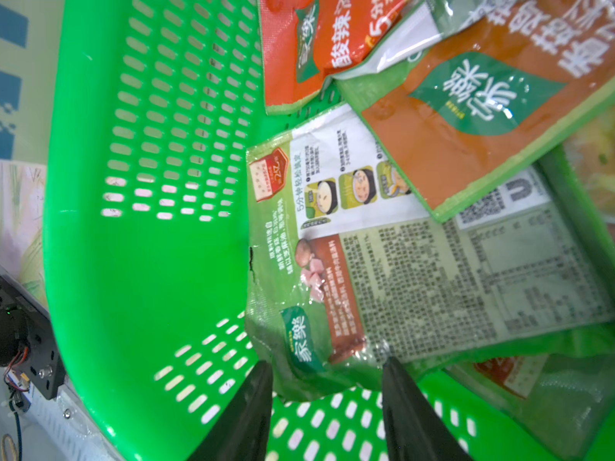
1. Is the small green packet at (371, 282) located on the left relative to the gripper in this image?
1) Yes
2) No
2
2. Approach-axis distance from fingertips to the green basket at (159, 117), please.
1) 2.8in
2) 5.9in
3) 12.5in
1
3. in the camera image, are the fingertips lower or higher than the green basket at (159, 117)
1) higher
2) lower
2
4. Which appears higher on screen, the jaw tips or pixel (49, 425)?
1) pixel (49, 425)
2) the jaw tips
2
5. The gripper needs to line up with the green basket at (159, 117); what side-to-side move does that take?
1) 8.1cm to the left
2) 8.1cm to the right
1
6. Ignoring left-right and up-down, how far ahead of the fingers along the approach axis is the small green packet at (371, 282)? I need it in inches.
1.0in.
